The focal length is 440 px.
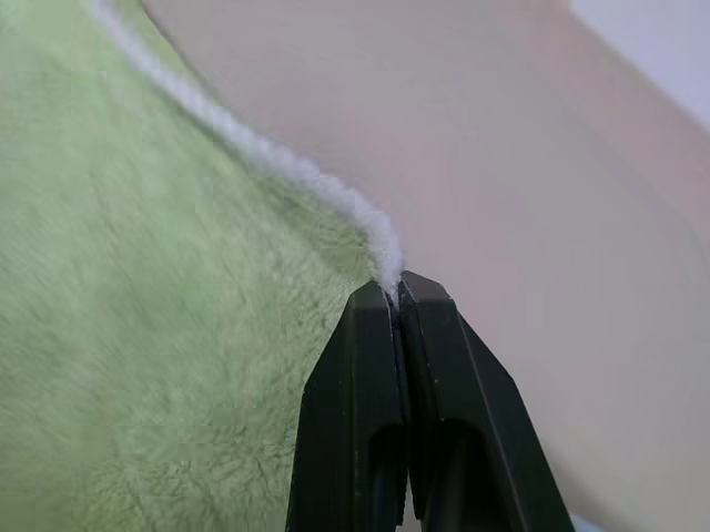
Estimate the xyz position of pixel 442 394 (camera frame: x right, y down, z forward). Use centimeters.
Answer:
(1.3, 1.8, 6.2)

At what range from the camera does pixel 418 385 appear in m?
0.066

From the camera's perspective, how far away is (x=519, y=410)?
2.48 inches

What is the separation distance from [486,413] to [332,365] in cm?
2.4

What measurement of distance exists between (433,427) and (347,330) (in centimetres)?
2.1

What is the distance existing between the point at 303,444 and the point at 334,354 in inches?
0.62

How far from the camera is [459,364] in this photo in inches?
2.62

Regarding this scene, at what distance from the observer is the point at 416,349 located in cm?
7.0

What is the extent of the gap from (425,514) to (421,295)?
0.116ft

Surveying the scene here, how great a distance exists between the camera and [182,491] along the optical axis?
8.9cm

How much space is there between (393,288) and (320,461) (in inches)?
1.62

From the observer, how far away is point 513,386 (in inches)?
2.61

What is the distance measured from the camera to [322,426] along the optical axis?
2.39 inches

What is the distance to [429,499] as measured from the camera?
0.214ft

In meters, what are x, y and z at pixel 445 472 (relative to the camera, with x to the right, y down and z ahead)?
(0.014, 0.030, 0.062)

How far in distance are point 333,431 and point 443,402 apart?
1.6cm

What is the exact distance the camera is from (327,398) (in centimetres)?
6.4

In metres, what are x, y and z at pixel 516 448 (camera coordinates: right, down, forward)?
(0.022, 0.025, 0.058)
